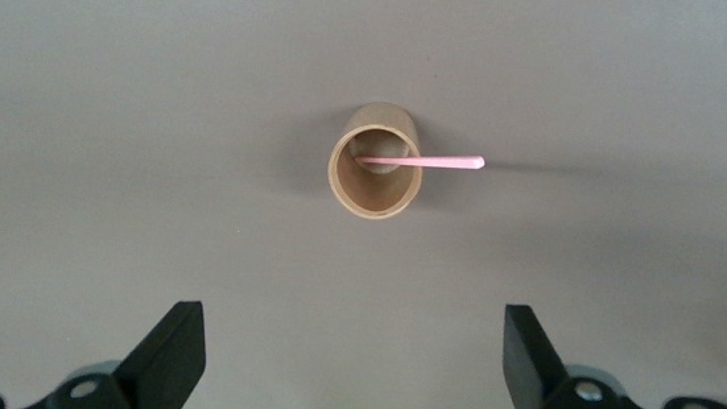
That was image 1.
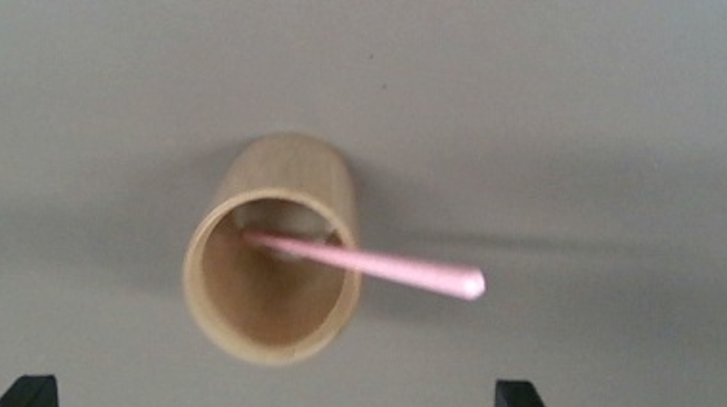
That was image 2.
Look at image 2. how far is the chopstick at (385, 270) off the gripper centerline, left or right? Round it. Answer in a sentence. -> To be in line with the chopstick at (385, 270), the fingertips should slide 3 centimetres to the right.
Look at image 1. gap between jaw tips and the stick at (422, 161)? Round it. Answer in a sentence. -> The straight-line distance between the gripper tips and the stick at (422, 161) is 26 centimetres.
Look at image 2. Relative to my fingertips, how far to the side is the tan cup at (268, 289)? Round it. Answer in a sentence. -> The TCP must translate sideways to align with the tan cup at (268, 289), by 2 centimetres to the left.
